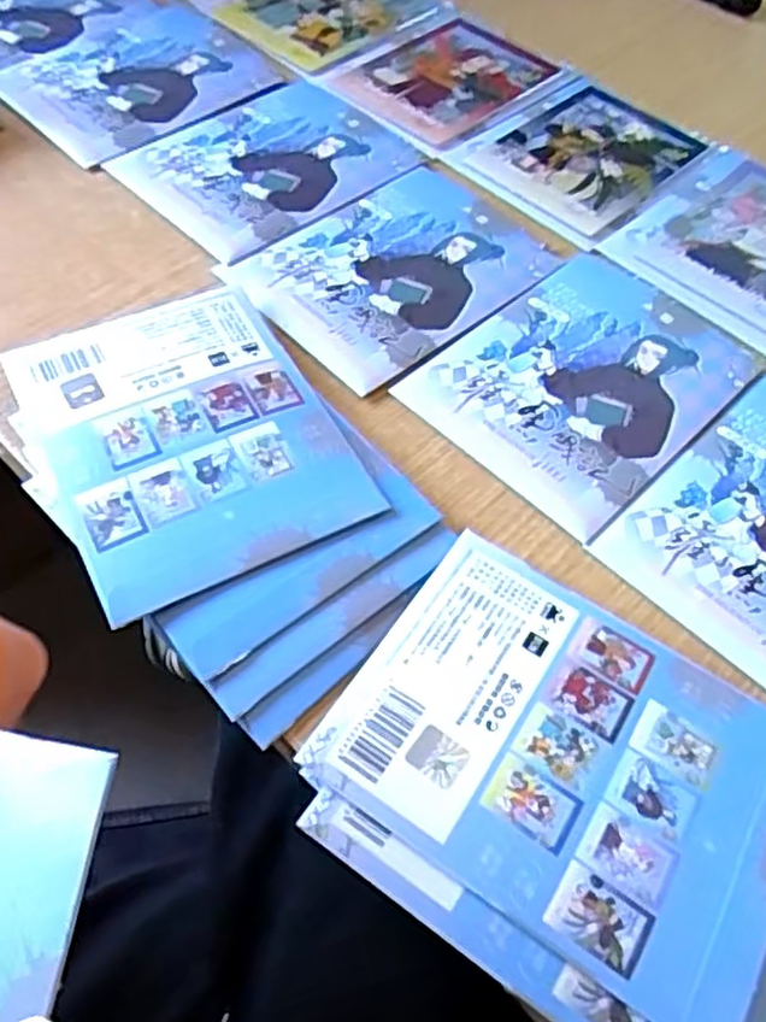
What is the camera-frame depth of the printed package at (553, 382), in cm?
35.1
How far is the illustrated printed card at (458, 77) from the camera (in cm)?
48.6
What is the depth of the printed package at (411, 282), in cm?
38.9
